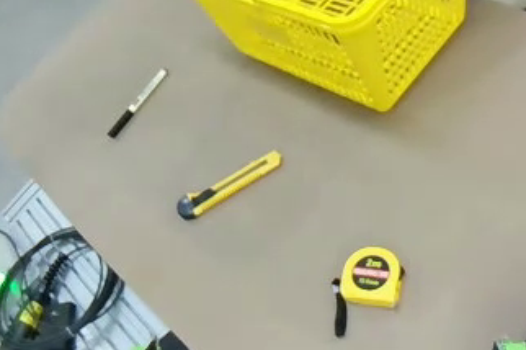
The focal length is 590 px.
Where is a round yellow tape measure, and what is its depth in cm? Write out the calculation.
Pixel: (373, 272)
Edges: (337, 300), (399, 265)
Apparent span = sqrt((399 - 337)^2 + (300 - 265)^2) = 71 px
Actual span: about 7.4 cm
Depth = focal length * actual span / apparent span = 590 * 7.4 / 71 = 61.5 cm
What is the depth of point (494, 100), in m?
0.681
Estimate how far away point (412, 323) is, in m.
0.565
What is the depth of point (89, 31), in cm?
107.0
